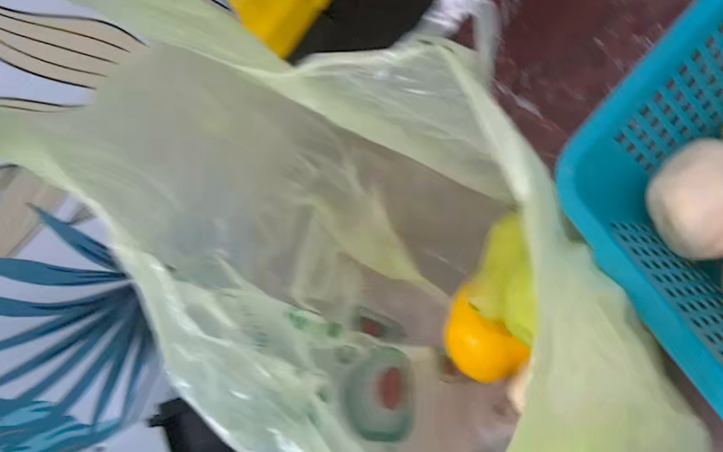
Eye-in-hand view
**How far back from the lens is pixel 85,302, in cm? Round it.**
Its depth is about 76cm.

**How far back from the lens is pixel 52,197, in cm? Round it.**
Its depth is about 69cm.

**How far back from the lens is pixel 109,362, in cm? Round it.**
Its depth is about 81cm.

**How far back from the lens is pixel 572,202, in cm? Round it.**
Its depth is about 33cm.

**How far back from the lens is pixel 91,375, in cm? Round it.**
Its depth is about 80cm.

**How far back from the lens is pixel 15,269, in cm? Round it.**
Its depth is about 70cm.

